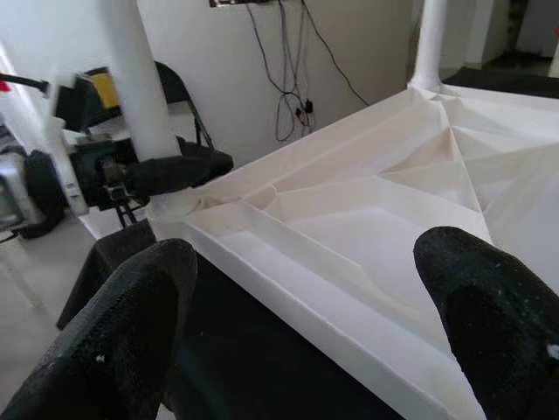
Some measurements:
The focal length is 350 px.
1. Estimate how far from the lens the point at [490, 321] is. Report lengths in cm.
7 cm
2. Roughly how much farther back than the point at [206, 235] is the point at [304, 161]? Report lengths in cm.
9 cm
3. Which one is deeper in the image, the point at [429, 252] or the point at [86, 332]?
the point at [429, 252]
4. Compared with the point at [224, 185], is the point at [438, 51] closer to the camera?
no
5. Between the point at [438, 51] and the point at [304, 161], how far is it? Report lengths in cm.
31 cm
6. Q: distance between the point at [206, 235] and the point at [86, 332]? Report lengths in cm.
22 cm
